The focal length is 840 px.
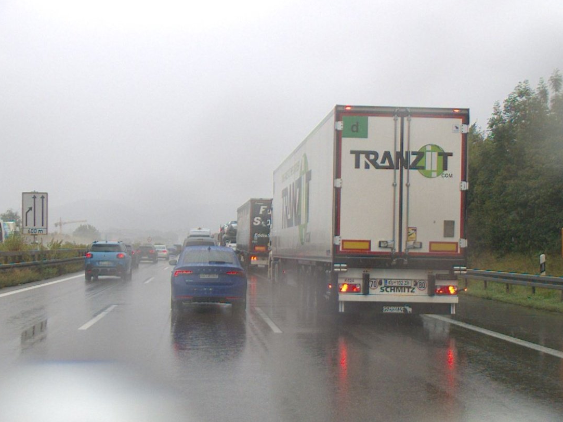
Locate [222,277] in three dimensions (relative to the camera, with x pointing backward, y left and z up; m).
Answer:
(-18.43, 1.31, -1.41)

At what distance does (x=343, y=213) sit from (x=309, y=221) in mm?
662

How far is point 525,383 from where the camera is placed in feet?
51.8

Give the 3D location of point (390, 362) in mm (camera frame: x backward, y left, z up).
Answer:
(-40298, -5167, -6892)

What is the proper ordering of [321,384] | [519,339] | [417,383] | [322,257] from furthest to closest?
[417,383]
[322,257]
[321,384]
[519,339]

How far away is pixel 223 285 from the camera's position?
18.4 m

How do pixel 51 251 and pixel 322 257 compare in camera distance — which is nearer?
pixel 322 257

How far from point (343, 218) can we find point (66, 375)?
28065mm

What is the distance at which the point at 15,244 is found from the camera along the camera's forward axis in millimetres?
33029

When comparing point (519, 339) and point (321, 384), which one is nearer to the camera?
point (519, 339)

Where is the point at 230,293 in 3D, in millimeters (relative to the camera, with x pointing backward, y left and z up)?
(-18367, 1130, -1734)

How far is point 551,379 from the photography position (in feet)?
50.6

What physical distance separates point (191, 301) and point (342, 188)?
4.57m

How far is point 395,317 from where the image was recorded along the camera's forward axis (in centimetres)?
4051

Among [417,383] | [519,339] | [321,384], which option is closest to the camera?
[519,339]

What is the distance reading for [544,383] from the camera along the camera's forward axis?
15784 millimetres

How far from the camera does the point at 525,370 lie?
15763 millimetres

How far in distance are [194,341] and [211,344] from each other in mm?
375

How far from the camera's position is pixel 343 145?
53.0 ft

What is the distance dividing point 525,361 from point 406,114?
16.1ft

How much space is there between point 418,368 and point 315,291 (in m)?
25.2

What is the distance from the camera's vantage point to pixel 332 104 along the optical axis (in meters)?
16.1

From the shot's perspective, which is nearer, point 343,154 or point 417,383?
point 343,154
